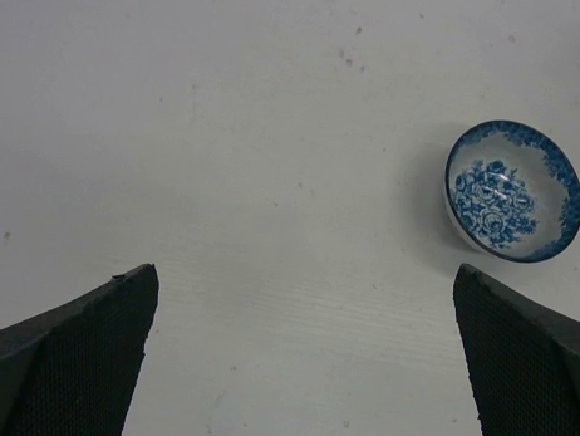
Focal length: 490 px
Prompt: is the surface at <413, 161> behind the surface at <571, 422> depth-wise
[a] Yes
[b] No
Response: a

Prompt: Give me the range from the camera to the surface at <186, 376>.
[a] 35.4 cm
[b] 17.9 cm
[c] 138.8 cm
[d] 70.1 cm
Response: a

Prompt: Distance from the surface at <44, 248> to the surface at <112, 117>?
[a] 11.4 cm
[b] 30.5 cm
[c] 18.7 cm
[d] 49.9 cm
Response: a

Prompt: For the log: distance between the surface at <571, 422> and the surface at <186, 376>?
[a] 31.2 cm
[b] 9.7 cm
[c] 17.4 cm
Response: a

Prompt: Estimate how far from the lens the surface at <44, 248> is.
[a] 36.8 cm
[b] 384.8 cm
[c] 176.0 cm
[d] 80.5 cm
Response: a

Prompt: Find the real distance, not the image one, between the surface at <129, 77> and the surface at <413, 161>.
[a] 74.1 cm
[b] 43.1 cm
[c] 25.1 cm
Response: c

Prompt: Give me the depth of the surface at <129, 77>.
[a] 19.3 cm
[b] 41.6 cm
[c] 9.0 cm
Response: b

Prompt: What's the depth to the surface at <502, 211>?
[a] 40.9 cm
[b] 87.9 cm
Response: a

